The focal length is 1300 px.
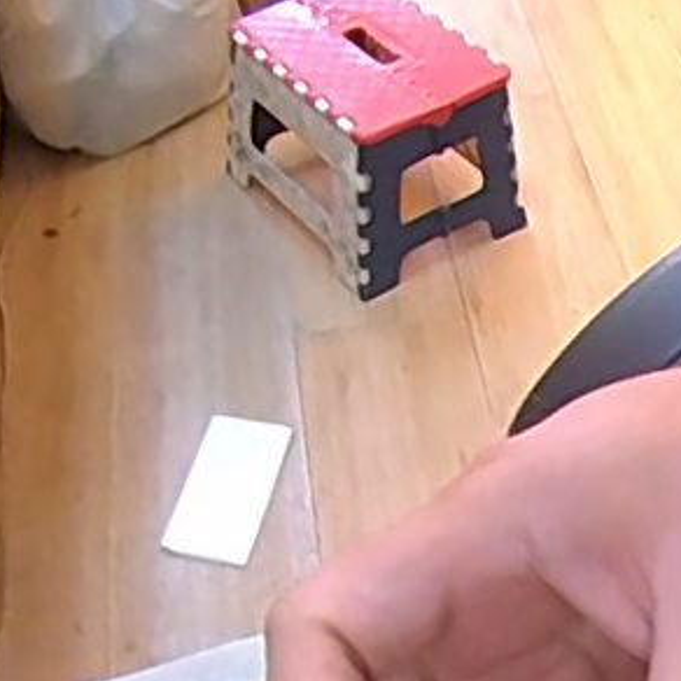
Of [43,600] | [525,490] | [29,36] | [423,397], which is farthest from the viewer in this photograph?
[29,36]

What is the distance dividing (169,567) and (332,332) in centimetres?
33.4

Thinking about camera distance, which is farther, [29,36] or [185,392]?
[29,36]

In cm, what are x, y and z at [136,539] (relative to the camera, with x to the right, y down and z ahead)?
(-18.9, 18.5, 121.5)

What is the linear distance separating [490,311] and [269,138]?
35.5 cm

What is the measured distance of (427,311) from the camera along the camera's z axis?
4.653 feet

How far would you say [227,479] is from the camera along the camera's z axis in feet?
4.068

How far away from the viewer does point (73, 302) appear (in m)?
1.443

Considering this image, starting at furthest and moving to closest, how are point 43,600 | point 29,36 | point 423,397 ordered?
1. point 29,36
2. point 423,397
3. point 43,600

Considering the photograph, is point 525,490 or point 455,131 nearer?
point 525,490

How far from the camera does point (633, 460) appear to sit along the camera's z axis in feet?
0.773

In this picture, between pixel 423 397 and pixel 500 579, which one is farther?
pixel 423 397

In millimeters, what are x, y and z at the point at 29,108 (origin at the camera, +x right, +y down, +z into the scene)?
(-374, -279, 1572)

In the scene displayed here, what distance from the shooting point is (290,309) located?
1432 mm

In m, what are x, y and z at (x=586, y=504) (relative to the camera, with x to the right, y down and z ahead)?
(0.044, 0.030, 0.234)

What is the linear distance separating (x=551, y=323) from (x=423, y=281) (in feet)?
0.495

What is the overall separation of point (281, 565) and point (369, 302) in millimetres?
352

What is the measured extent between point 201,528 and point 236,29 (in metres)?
0.563

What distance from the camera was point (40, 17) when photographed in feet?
5.031

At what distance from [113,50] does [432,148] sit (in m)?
0.424

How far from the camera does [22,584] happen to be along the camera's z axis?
1188mm

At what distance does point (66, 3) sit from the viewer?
1544mm

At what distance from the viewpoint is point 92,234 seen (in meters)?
1.536
